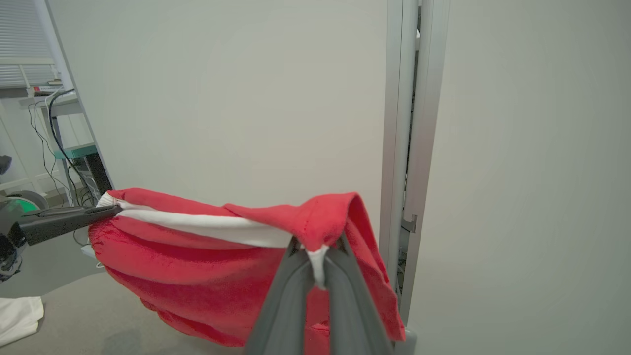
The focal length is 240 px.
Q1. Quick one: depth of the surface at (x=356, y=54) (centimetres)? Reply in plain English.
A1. 36.1 cm, roughly.

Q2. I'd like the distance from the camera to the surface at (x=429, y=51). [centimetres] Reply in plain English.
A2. That's 31.9 cm.

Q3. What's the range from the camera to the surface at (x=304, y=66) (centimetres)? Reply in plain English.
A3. 39.5 cm or so.

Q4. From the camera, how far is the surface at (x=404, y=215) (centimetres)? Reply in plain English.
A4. About 40.7 cm from the camera.

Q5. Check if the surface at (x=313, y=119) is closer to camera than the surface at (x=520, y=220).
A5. no

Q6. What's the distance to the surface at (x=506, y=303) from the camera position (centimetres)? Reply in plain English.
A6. Close to 35.8 cm.

